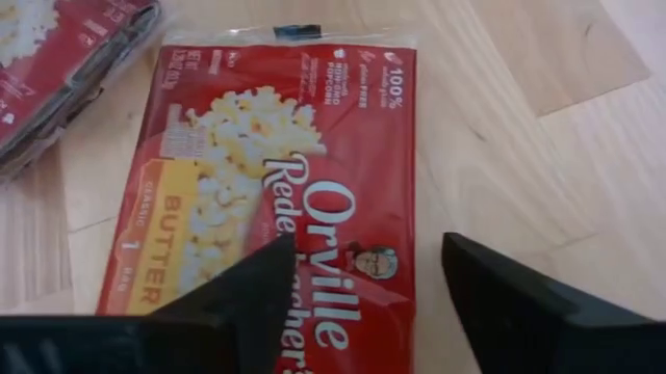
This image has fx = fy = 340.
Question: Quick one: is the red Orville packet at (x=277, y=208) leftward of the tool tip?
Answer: Yes

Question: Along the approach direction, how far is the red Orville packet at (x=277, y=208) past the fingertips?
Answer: I'd say 0.2 inches.

